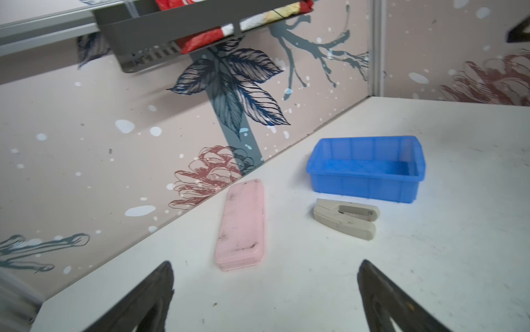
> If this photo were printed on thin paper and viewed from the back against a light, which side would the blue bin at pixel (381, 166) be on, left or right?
Left
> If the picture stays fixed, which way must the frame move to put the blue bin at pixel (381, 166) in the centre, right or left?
Right
